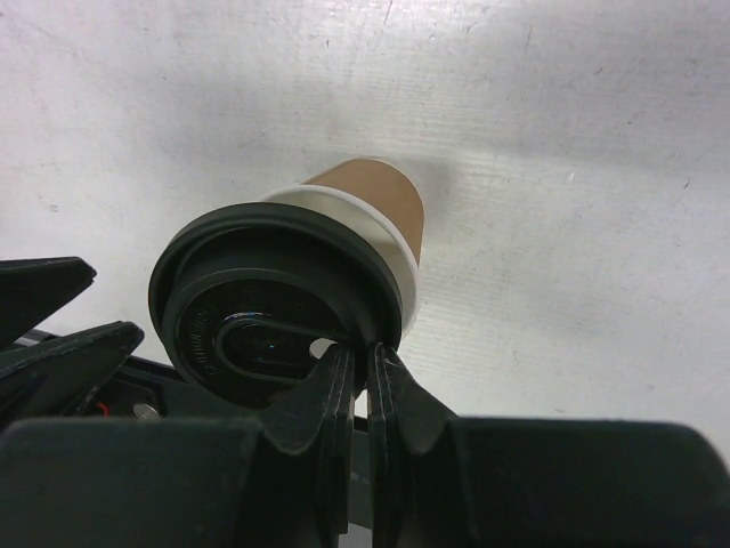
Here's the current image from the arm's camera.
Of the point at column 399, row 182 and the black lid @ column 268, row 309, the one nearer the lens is the black lid @ column 268, row 309.
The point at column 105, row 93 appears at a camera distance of 285 millimeters.
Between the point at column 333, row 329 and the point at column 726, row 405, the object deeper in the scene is the point at column 726, row 405.
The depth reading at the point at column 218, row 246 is 139 millimeters.
